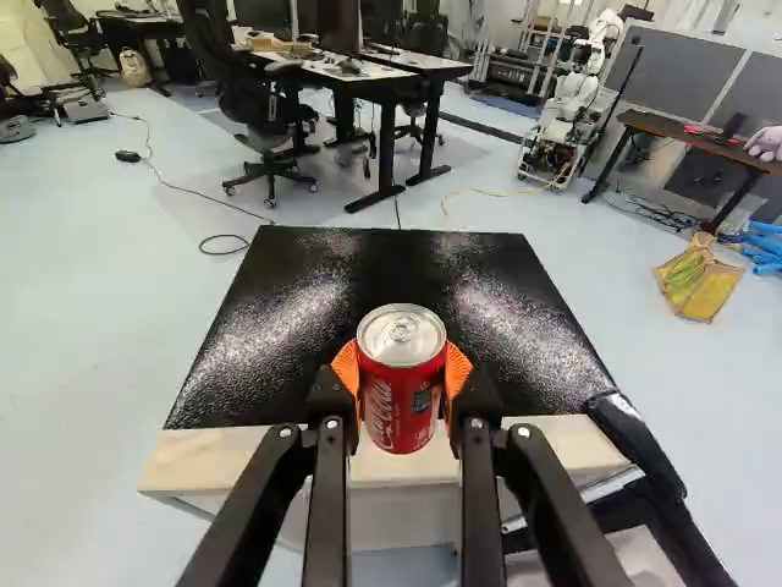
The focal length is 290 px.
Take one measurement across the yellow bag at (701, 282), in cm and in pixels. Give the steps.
Actual size ≈ 39.5 cm
Opposite edges: (677, 255), (721, 305)
Size in the image = √((721 − 677)² + (305 − 255)²) = 67 px
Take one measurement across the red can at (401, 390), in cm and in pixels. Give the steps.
Actual size ≈ 10.7 cm
Opposite edges: (401, 303), (401, 453)
Size in the image = 453 − 303 = 150 px
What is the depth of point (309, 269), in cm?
42.9
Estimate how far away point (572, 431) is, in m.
0.294
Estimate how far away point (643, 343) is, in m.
1.467
